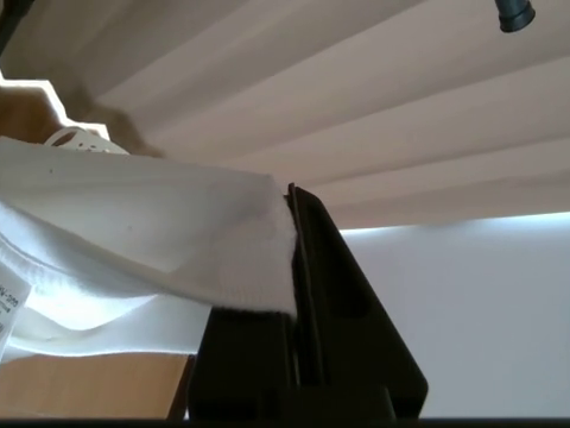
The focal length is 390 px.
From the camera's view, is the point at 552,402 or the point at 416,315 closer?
the point at 552,402

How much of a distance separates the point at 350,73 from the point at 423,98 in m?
0.15

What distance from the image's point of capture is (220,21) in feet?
2.47

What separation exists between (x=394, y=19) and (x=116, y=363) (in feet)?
4.14

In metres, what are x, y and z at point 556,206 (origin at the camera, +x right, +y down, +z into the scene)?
(0.608, -0.017, 0.917)

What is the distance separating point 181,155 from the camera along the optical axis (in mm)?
1290

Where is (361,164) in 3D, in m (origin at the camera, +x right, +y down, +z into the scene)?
(0.198, -0.128, 1.030)

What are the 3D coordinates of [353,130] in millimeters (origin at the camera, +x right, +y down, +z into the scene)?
(158, -194, 919)

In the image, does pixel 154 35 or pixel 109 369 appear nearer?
pixel 154 35

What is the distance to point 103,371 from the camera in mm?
1224

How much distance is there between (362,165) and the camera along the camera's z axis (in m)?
1.03

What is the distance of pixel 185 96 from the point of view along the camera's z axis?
100.3 cm

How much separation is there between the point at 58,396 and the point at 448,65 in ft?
4.35

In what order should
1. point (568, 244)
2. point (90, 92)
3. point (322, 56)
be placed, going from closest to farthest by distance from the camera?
point (322, 56), point (568, 244), point (90, 92)

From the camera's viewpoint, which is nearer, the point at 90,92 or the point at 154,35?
the point at 154,35

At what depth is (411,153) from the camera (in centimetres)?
93.2

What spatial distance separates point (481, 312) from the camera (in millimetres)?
944

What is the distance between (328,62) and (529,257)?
0.65 m

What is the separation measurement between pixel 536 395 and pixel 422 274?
361mm

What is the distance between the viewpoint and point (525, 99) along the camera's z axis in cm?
70.3

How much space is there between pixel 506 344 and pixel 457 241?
0.915 ft

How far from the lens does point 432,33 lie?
65.0 cm

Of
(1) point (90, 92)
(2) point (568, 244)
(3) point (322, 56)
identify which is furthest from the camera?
(1) point (90, 92)
